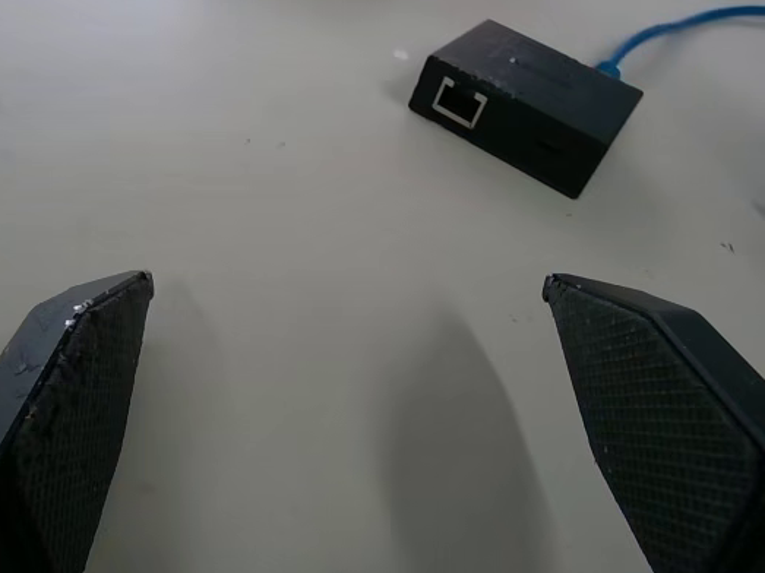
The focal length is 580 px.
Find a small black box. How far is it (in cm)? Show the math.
Pixel: (541, 111)
Opposite edges: (437, 51), (609, 146)
Size in pixels = √((609 − 437)² + (146 − 51)²) = 196 px
Actual size ≈ 5.3 cm
Depth = focal length × actual size / size in pixels = 580 × 5.3 / 196 = 15.7 cm
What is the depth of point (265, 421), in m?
0.099
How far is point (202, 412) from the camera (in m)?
0.098
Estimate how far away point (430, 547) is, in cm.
9.1
